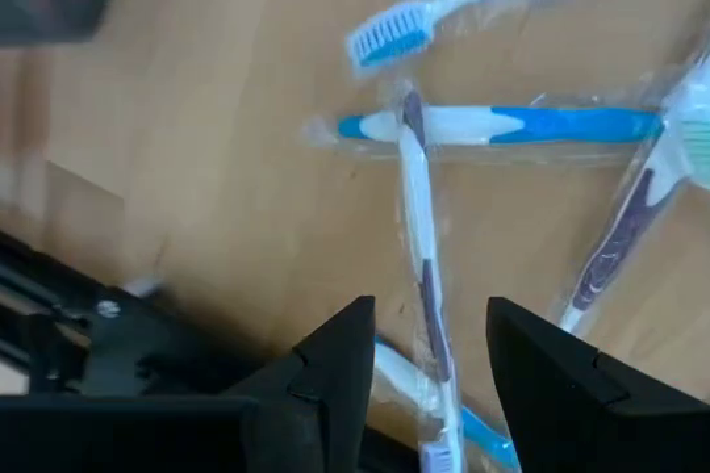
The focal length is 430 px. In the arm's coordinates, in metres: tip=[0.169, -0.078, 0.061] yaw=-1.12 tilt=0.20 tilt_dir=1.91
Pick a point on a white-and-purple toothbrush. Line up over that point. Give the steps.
White-and-purple toothbrush: at (418, 263)
Going straight down, the gripper lands at: (450, 230)
Offset right in the picture ≈ -0.012 m
Offset up in the picture ≈ -0.010 m
Picture right, in the arm's axes = (cos(yaw), sin(yaw)) = (cos(-1.12), sin(-1.12)) = (0.436, -0.900)
Picture up, in the arm's axes = (-sin(yaw), cos(yaw)) = (0.900, 0.436)
Move = offset right × picture right + offset up × picture up = -0.012 × (0.436, -0.900) + (-0.010) × (0.900, 0.436) = (-0.014, 0.006) m
Target = tip + move = (0.169, -0.078) + (-0.014, 0.006) = (0.155, -0.072) m
Distance to move = √((-0.014)² + 0.006²) = 0.015 m
Lined up before moving (within 0.02 m)? 0.015 < 0.02, so yes
